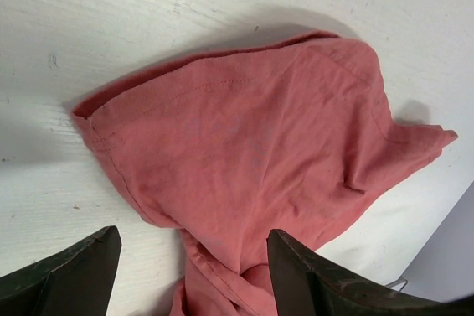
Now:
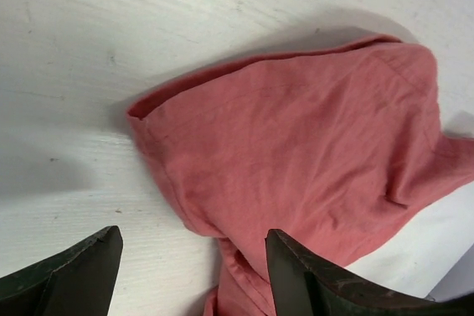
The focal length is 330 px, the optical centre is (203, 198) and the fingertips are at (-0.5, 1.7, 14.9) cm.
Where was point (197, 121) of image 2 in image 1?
[143, 118]
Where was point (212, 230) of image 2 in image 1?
[168, 222]
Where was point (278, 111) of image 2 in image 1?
[224, 105]
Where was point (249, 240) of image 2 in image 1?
[205, 230]
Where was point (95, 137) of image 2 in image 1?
[45, 137]
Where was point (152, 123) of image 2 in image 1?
[97, 121]
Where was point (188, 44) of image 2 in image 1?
[129, 45]
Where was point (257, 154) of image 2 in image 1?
[208, 147]
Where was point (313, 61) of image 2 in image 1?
[250, 57]
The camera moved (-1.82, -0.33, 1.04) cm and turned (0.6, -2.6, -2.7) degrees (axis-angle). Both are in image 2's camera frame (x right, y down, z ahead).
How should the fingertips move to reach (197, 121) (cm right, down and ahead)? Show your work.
Same point in image 1: (143, 118)
Lens distortion: small
Corrected for the turn = (143, 118) rotated by (-0.6, 2.6, 2.7) degrees = (162, 120)
Shift in x = 162 - 197 = -35 px
Pixels from centre = 162 - 203 = -41 px
Depth = (focal length × move right - pixels from centre × move ahead) / shift = (330 × (-1.82) - (-41) × 1.04) / (-35) = (-600.6 - (-42.64)) / (-35) = -557.96 / (-35) = 15.9 cm
Right of the camera = (x - centre x) × depth / focal length = (197 - 203) × 15.9 / 330 = -0.3 cm
Down from the camera = (y - centre y) × depth / focal length = (121 - 198) × 15.9 / 330 = -3.7 cm
Offset = (right, down, depth) - fingertips = (-0.3, -3.7, 15.9) - (-0.5, 1.7, 14.9) = (0.2, -5.4, 1.0) cm
Between the fingers? no
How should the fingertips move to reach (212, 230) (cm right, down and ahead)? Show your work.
Same point in image 1: (168, 222)
Lens distortion: small
Corrected for the turn = (168, 222) rotated by (-0.6, 2.6, 2.7) degrees = (182, 224)
Shift in x = 182 - 212 = -30 px
Pixels from centre = 182 - 203 = -21 px
Depth = (focal length × move right - pixels from centre × move ahead) / shift = (330 × (-1.82) - (-21) × 1.04) / (-30) = (-600.6 - (-21.84)) / (-30) = -578.76 / (-30) = 19.3 cm
Right of the camera = (x - centre x) × depth / focal length = (212 - 203) × 19.3 / 330 = 0.5 cm
Down from the camera = (y - centre y) × depth / focal length = (230 - 198) × 19.3 / 330 = 1.9 cm
Offset = (right, down, depth) - fingertips = (0.5, 1.9, 19.3) - (-0.5, 1.7, 14.9) = (1.0, 0.2, 4.4) cm
Between the fingers? no
